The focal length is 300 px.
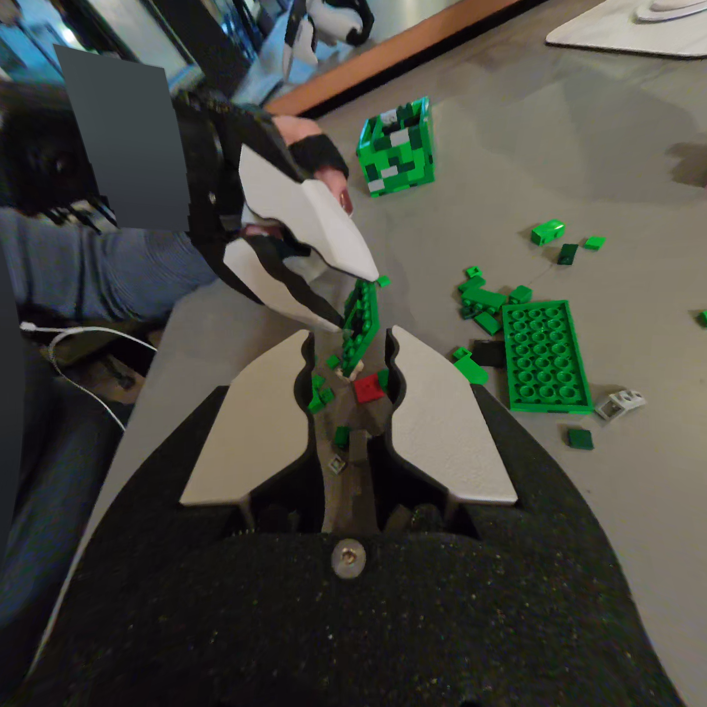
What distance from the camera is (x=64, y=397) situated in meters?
0.289

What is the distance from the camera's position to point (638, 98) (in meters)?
0.247

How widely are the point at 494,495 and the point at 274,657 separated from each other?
0.158 feet

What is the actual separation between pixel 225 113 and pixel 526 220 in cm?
20.3

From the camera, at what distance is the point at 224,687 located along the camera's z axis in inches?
1.48

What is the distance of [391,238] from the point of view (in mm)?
262

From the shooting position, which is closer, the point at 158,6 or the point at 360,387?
the point at 360,387

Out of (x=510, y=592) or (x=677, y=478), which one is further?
(x=677, y=478)

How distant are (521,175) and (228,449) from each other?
29.7 centimetres

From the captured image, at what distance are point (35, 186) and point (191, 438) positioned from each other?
0.463 ft

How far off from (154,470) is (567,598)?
0.084 meters

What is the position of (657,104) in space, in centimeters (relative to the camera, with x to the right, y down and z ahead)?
(24.0, -19.7, 23.4)

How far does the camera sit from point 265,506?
0.065 meters

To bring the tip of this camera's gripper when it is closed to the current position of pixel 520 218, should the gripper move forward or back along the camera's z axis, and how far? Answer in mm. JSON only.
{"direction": "forward", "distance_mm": 75}

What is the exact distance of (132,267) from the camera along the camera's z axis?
1.065 ft

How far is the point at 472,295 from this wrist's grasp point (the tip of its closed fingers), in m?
0.091

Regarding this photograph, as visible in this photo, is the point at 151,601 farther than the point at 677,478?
No

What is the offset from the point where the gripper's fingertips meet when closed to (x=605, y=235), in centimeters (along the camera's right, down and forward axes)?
(15.8, -6.4, 4.1)

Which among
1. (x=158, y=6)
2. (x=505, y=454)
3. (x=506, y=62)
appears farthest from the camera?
(x=158, y=6)

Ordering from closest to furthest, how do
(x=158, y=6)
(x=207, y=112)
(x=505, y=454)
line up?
(x=505, y=454) < (x=207, y=112) < (x=158, y=6)

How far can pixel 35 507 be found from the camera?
229 mm

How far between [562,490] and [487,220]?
0.221 metres

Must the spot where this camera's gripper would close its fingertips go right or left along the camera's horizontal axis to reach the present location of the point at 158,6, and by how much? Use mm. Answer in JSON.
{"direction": "left", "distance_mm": 463}

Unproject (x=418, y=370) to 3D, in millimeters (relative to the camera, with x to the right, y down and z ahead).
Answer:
(22, 6, 100)

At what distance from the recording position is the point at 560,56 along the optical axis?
1.104 feet

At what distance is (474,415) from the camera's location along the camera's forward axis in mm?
82

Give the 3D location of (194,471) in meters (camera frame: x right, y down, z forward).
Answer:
(-0.036, 0.027, 0.068)
